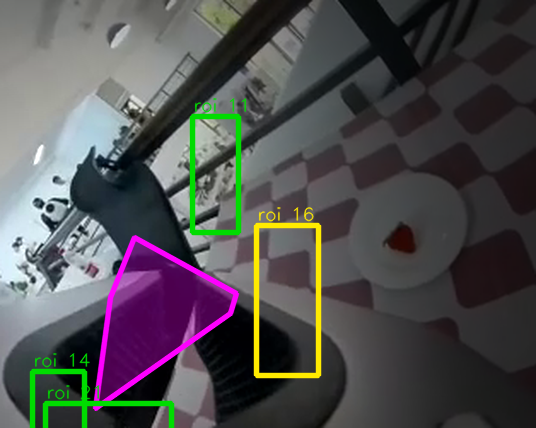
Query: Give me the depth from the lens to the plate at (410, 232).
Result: approx. 342 millimeters
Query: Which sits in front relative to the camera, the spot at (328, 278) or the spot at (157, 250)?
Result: the spot at (328, 278)
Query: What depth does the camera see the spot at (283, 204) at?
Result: approx. 544 millimeters
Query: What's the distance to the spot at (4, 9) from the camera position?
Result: approx. 1532 millimeters
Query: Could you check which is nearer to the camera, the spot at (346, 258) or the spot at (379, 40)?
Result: the spot at (346, 258)
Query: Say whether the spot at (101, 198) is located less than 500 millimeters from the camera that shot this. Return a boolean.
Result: false
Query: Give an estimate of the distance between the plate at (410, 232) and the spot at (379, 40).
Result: approx. 375 millimeters
